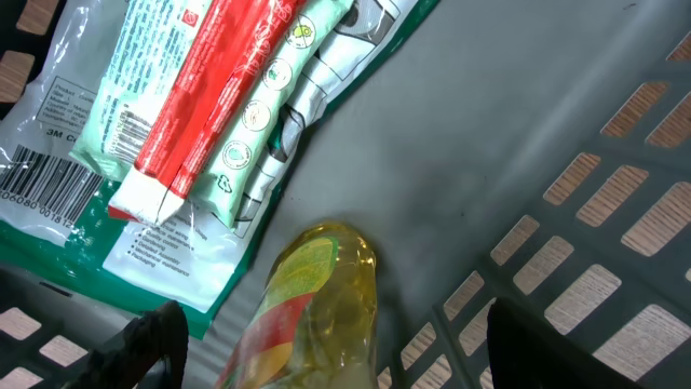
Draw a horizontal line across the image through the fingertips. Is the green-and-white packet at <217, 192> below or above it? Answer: above
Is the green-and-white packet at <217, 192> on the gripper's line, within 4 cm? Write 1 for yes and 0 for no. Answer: 0
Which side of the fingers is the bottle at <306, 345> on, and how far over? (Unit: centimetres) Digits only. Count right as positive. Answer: -1.0
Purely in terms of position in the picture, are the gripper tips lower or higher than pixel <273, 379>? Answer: higher
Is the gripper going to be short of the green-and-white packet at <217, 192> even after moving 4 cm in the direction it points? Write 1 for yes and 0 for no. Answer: 1
